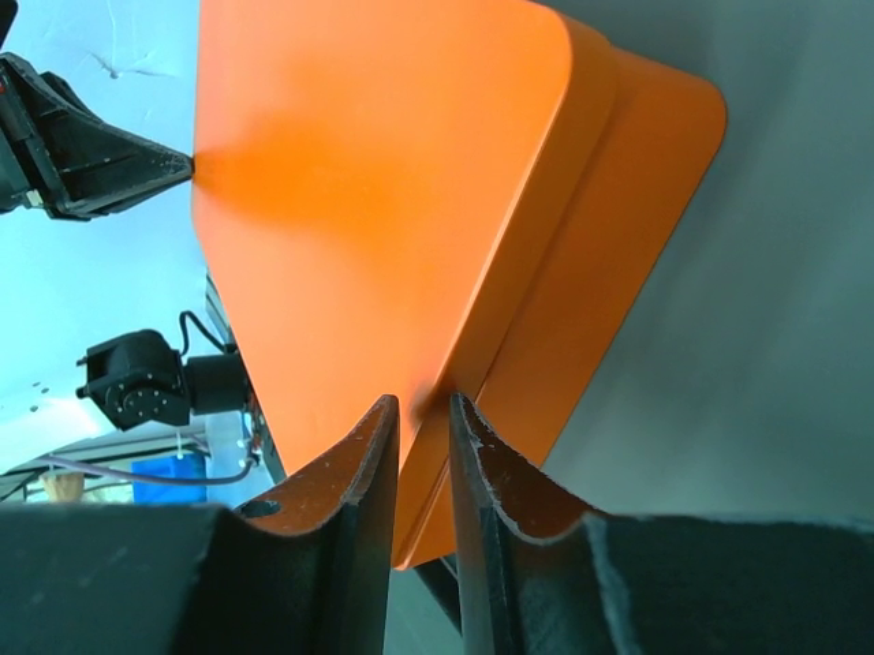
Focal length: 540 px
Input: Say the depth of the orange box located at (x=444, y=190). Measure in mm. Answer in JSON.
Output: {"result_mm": 146}
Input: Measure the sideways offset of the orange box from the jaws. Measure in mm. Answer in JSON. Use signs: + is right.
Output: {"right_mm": 6}
